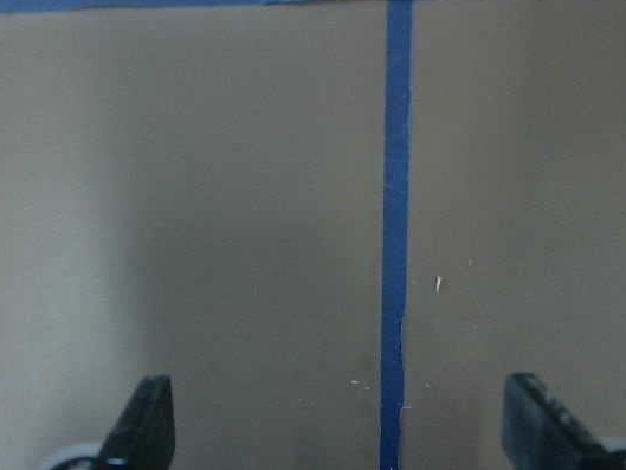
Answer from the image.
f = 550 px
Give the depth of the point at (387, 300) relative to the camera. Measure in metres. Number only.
0.225
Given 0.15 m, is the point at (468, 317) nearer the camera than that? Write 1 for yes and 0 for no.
0
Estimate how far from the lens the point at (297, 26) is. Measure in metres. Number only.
0.208
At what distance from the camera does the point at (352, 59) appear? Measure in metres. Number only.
0.210
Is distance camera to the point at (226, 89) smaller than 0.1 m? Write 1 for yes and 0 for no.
0
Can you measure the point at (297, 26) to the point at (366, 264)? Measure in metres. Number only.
0.095
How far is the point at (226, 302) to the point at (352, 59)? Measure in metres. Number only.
0.107
